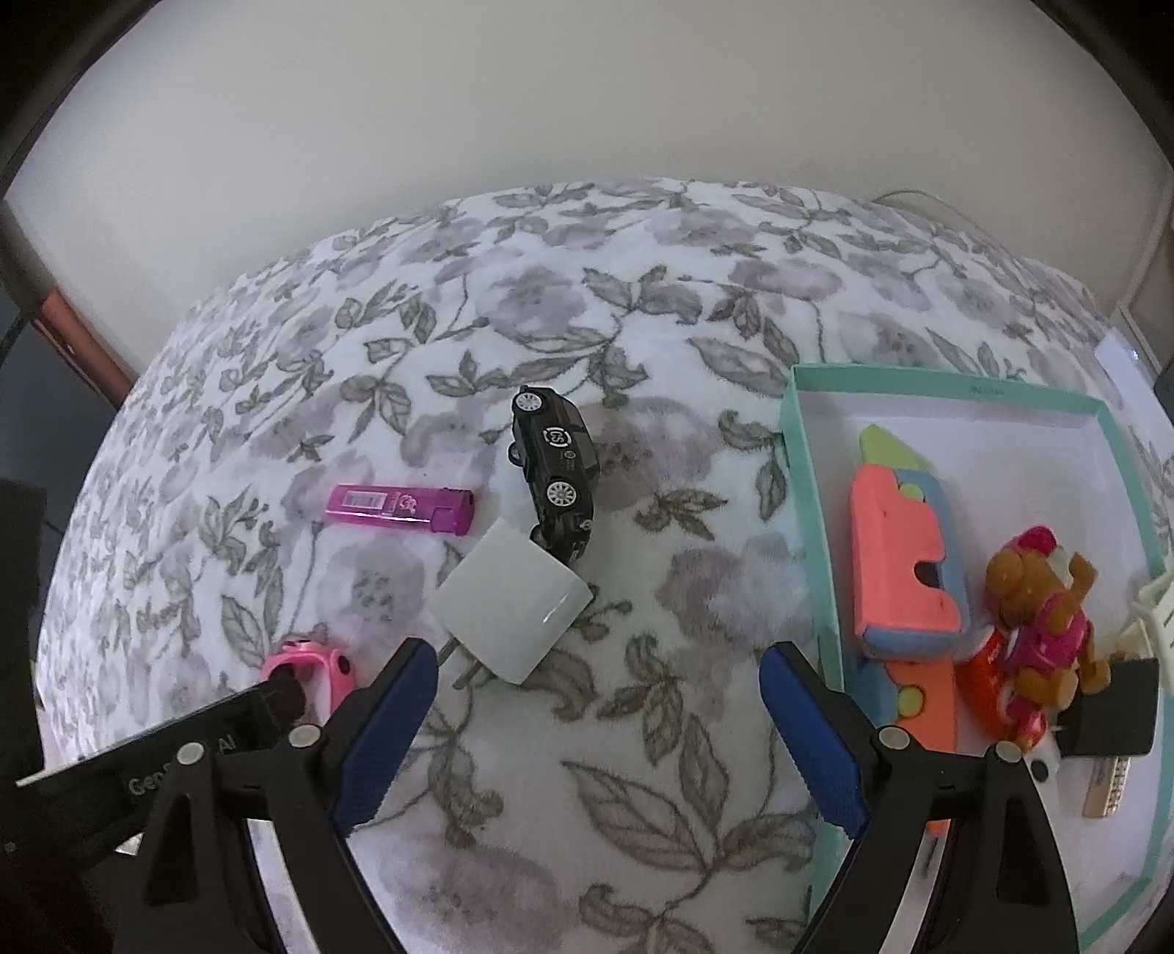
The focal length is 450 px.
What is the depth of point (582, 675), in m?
0.15
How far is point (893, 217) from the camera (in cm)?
25.1
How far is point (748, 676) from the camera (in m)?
0.14
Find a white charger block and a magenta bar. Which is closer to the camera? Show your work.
White charger block: at (507, 601), depth: about 14.1 cm
Magenta bar: at (413, 508), depth: about 18.1 cm
Comparison: 14.1 < 18.1
Closer: white charger block
